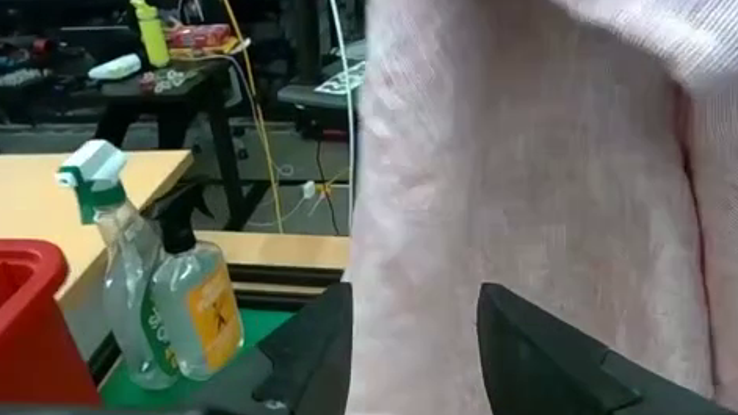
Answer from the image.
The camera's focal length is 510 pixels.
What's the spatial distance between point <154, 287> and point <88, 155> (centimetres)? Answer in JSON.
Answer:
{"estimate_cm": 14.0}
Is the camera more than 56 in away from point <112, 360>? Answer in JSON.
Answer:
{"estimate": false}
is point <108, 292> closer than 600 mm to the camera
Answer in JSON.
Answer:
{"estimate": true}
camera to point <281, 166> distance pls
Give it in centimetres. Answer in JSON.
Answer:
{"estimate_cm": 273.9}
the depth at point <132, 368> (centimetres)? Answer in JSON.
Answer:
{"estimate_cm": 53.3}
